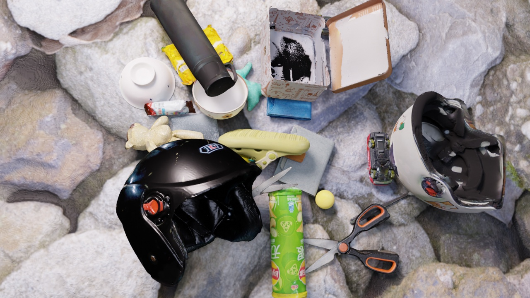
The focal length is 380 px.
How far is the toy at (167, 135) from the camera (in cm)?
77.4
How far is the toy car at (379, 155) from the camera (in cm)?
84.2
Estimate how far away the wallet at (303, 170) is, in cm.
82.5
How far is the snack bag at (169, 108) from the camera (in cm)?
79.8
